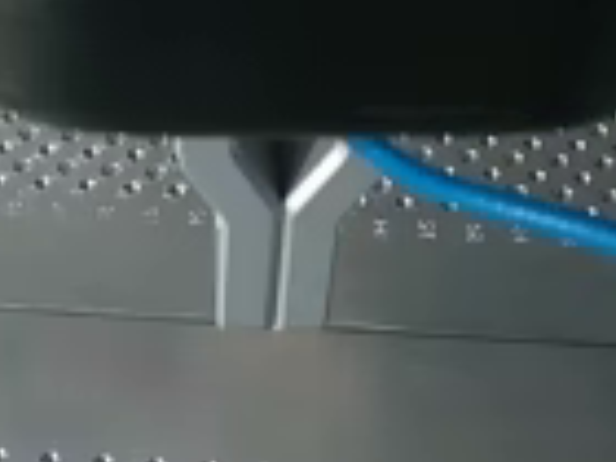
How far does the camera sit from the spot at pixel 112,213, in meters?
0.574 meters

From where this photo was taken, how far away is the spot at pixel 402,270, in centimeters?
56.8 centimeters

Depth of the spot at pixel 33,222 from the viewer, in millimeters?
567 millimeters

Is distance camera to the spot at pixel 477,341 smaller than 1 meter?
yes

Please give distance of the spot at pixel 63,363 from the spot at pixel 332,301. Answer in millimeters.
113 millimeters

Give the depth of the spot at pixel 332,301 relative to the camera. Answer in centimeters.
55.4 centimeters

